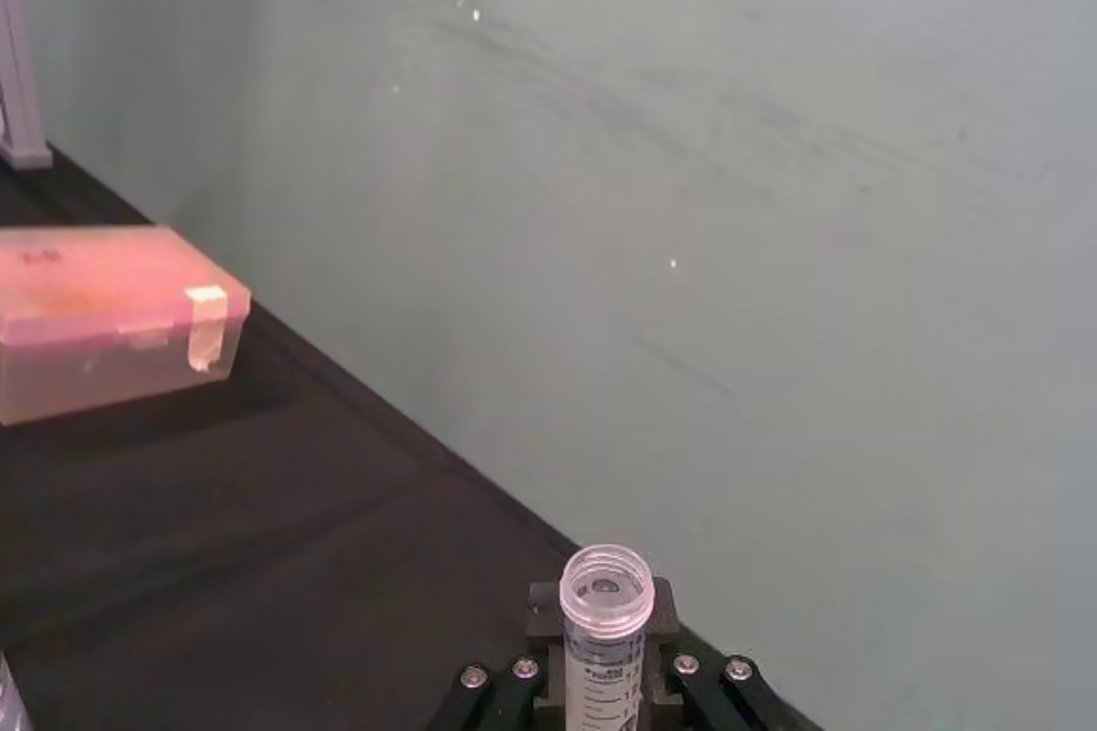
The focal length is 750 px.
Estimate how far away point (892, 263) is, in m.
0.615
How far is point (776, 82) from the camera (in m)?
0.635
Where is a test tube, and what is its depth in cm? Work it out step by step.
Pixel: (604, 581)
Edge pixels: (566, 650), (642, 650)
Span in the image = 642 - 566 = 76 px
Real span ≈ 1.4 cm
Depth = focal length · real span / span in the image = 750 · 1.4 / 76 = 13.8 cm
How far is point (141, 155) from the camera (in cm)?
109.9
